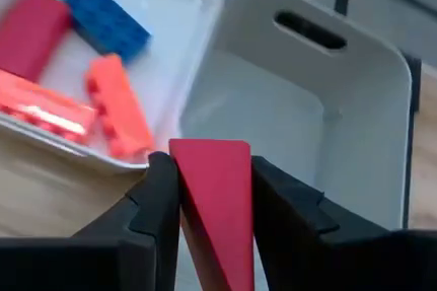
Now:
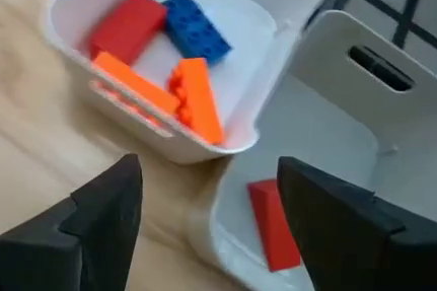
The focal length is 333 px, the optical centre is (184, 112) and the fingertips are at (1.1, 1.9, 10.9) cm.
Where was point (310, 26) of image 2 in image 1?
out of view
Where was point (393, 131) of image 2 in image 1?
[335, 93]
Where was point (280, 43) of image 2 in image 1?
[204, 20]
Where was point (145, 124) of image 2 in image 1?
[53, 147]
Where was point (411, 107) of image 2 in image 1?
[346, 67]
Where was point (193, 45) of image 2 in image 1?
[106, 40]
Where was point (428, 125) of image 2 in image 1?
[366, 82]
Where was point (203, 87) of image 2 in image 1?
[121, 89]
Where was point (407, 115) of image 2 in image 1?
[344, 74]
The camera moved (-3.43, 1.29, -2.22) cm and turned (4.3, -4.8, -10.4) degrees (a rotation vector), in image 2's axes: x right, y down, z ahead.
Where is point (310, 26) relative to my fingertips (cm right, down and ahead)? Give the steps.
Match in image 1: out of view, so can't triangulate
Estimated depth ≈ 25.1 cm
Right of the camera = (x − centre x) × depth / focal length = (310 − 184) × 25.1 / 333 = 9.5 cm
Down from the camera = (y − centre y) × depth / focal length = (26 − 112) × 25.1 / 333 = -6.5 cm
From the fingertips = (right, down, depth) − fingertips = (9.5, -6.5, 25.1) − (1.1, 1.9, 10.9) = (8.4, -8.4, 14.2) cm
Is that point where the fingertips would close? no
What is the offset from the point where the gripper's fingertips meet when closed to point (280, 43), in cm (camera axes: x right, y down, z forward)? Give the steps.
Match in image 1: (204, 20)
Lens distortion: small
Without the rotation = (204, 20) rotated by (-4.3, 4.8, 10.4) degrees = (245, 53)
Shift in x = 245 − 280 = -35 px
Pixels from centre = 245 − 184 = 61 px
Depth = (focal length × move right − pixels from centre × move ahead) / shift = (333 × (-3.43) − 61 × (-2.22)) / (-35) = (-1142.19 − (-135.42)) / (-35) = -1006.77 / (-35) = 28.8 cm
Right of the camera = (x − centre x) × depth / focal length = (280 − 184) × 28.8 / 333 = 8.3 cm
Down from the camera = (y − centre y) × depth / focal length = (43 − 112) × 28.8 / 333 = -6.0 cm
From the fingertips = (right, down, depth) − fingertips = (8.3, -6.0, 28.8) − (1.1, 1.9, 10.9) = (7.2, -7.9, 17.9) cm
Is that point where the fingertips would close? no
